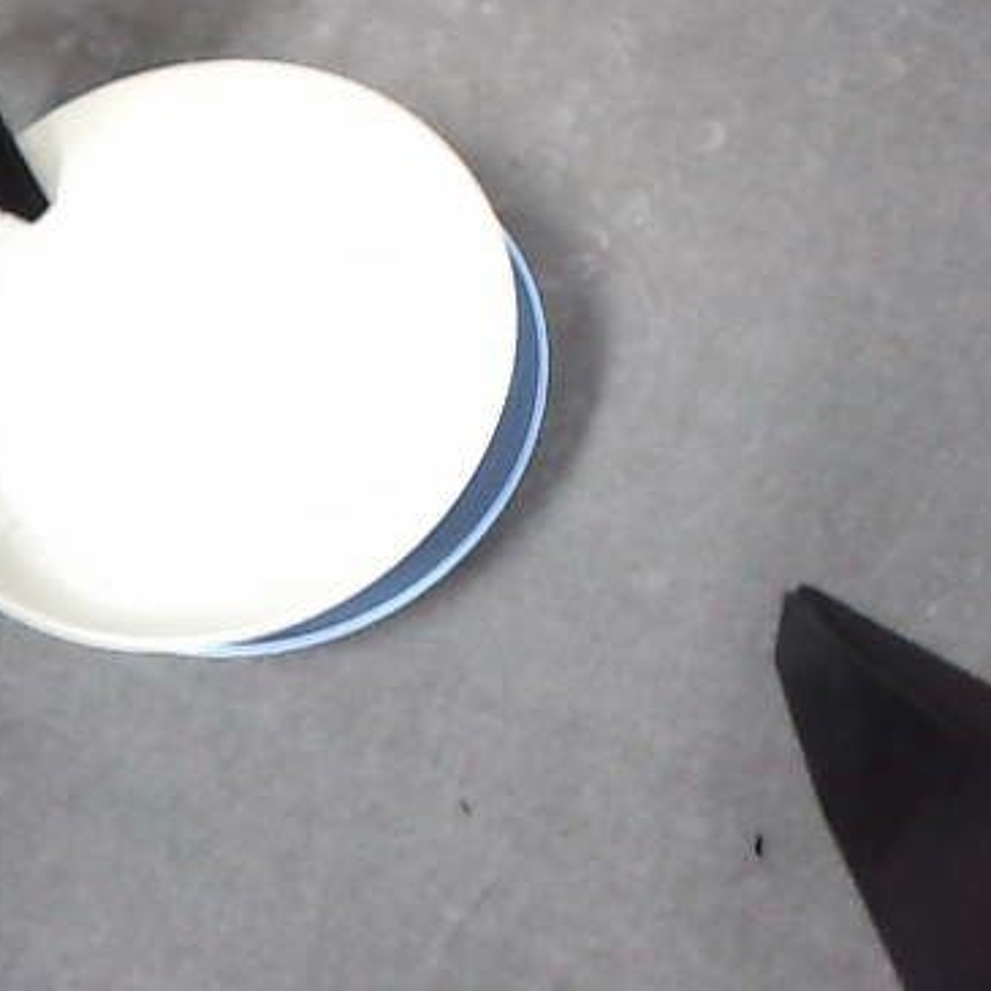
fingertips → the white plate at (183, 405) - 29 centimeters
the blue plate at (498, 476) distance (gripper tips) - 26 centimeters
